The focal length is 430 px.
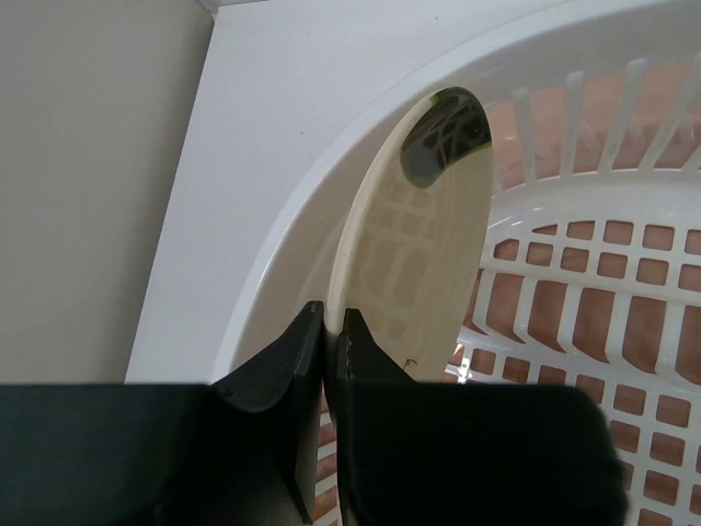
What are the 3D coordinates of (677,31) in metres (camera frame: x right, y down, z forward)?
(0.118, -0.085, 0.154)

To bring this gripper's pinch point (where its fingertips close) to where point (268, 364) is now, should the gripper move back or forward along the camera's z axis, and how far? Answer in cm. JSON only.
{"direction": "back", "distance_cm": 5.8}

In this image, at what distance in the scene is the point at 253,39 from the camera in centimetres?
44.0

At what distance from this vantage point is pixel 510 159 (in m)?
0.24

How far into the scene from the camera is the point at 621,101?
0.630 ft

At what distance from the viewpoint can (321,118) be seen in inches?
15.42

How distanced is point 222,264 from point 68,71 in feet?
0.69

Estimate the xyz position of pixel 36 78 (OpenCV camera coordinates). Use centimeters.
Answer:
(-25.7, -15.5, 34.9)

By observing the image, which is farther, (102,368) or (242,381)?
(102,368)

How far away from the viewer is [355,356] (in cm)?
9.7

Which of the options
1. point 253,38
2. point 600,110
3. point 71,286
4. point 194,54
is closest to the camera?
point 600,110

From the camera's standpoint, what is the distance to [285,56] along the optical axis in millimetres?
420

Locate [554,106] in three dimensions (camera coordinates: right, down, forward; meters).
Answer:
(0.095, -0.074, 0.198)

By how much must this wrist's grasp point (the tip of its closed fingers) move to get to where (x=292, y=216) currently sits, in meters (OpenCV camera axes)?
(-0.019, -0.039, 0.040)

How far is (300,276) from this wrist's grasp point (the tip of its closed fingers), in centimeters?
6.3

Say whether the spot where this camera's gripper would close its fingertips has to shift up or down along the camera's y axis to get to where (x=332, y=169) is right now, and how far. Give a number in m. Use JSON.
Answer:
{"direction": "up", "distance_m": 0.059}

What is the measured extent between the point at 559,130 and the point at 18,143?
39.8 centimetres

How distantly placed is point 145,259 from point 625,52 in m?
0.45

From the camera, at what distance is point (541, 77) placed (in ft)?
0.59

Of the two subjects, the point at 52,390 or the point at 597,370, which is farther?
the point at 597,370

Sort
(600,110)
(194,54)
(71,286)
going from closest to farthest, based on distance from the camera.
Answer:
(600,110) → (71,286) → (194,54)

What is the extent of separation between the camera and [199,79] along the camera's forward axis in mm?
478

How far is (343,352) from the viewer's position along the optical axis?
0.328ft

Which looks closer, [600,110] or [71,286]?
[600,110]

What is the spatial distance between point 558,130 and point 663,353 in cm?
14.4

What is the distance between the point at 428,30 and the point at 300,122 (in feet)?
0.45

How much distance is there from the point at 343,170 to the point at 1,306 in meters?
0.34
